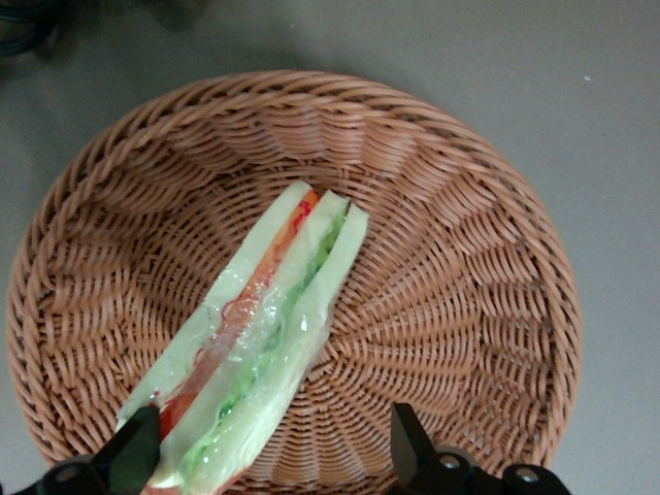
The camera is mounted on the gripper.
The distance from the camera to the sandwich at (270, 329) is 176 mm.
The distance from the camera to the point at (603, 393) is 270 mm.
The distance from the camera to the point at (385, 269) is 235 mm.
